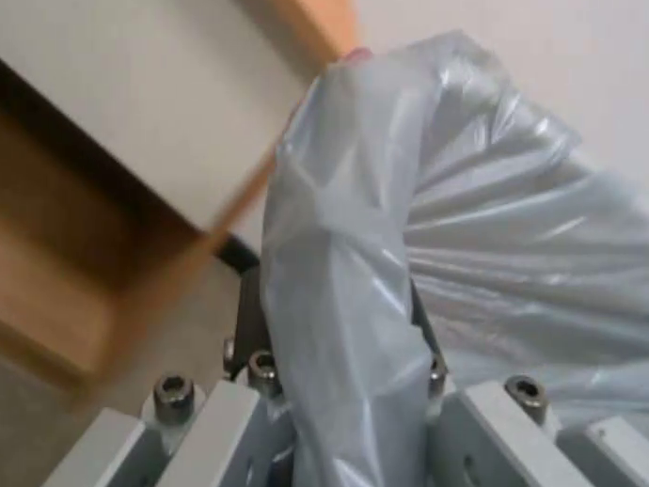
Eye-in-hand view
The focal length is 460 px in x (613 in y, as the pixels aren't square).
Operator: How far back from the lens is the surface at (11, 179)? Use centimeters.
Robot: That's 51.7 cm.
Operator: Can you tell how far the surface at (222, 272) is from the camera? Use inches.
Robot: 34.1 in, roughly.
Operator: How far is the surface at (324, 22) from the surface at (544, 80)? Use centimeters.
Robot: I'd say 51.5 cm.
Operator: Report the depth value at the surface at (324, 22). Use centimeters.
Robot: Around 25.5 cm.
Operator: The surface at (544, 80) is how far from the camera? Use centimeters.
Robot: It's 66.5 cm away.
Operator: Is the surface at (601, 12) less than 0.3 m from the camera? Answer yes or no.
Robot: No.
